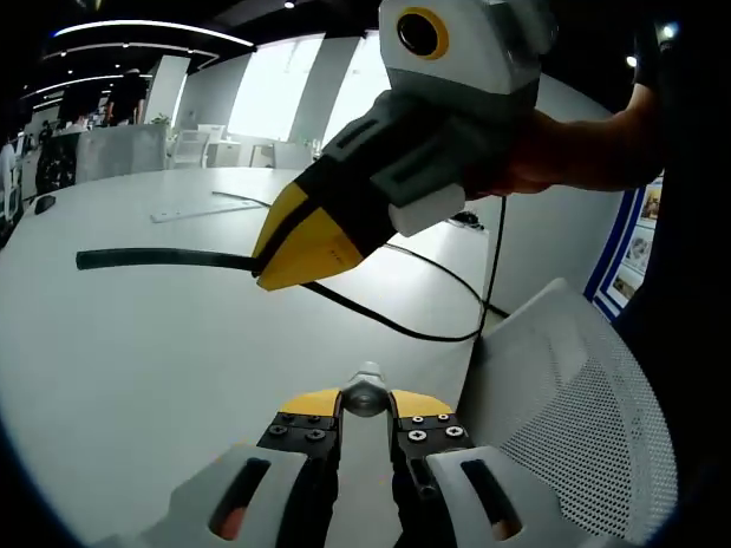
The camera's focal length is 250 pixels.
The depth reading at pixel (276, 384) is 19.7cm.
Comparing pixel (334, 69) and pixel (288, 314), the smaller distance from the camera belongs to pixel (288, 314).
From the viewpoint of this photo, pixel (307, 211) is 10.9cm away.
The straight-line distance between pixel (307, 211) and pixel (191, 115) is 717.3cm.
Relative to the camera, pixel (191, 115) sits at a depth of 418.4cm.
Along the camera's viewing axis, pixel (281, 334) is 25.3cm out.
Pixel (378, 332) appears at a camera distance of 31.1cm.
